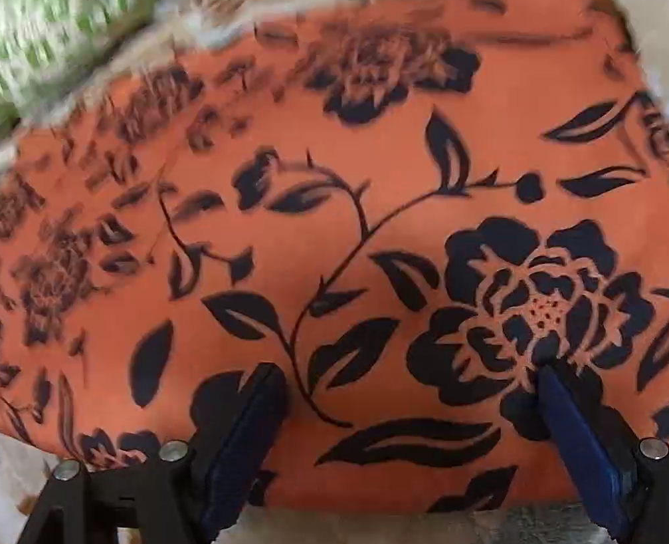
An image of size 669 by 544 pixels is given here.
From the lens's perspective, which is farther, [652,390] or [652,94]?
[652,94]

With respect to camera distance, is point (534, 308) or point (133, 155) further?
point (133, 155)

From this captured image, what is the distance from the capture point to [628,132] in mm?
106

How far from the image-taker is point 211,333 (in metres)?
0.14

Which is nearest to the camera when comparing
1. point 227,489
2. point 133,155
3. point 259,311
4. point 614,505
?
point 614,505

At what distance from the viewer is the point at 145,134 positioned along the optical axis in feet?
0.77

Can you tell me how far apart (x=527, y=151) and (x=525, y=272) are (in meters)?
0.04

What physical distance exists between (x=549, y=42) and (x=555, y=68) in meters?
0.02

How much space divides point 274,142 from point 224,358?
0.09m

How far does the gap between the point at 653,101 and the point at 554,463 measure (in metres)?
0.13

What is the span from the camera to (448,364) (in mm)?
107

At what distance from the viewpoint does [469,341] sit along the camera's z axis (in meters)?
0.11

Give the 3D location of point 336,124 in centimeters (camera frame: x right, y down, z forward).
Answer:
(0.0, -5.7, 15.3)

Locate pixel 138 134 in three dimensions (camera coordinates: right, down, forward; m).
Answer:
(-0.133, -0.087, 0.237)

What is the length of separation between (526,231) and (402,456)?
0.07 metres

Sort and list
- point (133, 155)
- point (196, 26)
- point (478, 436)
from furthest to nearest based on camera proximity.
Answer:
point (196, 26) > point (133, 155) > point (478, 436)

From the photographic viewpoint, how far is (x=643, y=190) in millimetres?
98

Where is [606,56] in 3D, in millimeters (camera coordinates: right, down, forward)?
(110, -91, 125)

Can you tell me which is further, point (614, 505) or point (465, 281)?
point (465, 281)

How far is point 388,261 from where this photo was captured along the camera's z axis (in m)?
0.13

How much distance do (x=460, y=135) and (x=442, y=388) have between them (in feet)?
0.28

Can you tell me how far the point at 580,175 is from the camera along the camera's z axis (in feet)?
0.36

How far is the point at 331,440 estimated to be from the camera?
0.11 metres
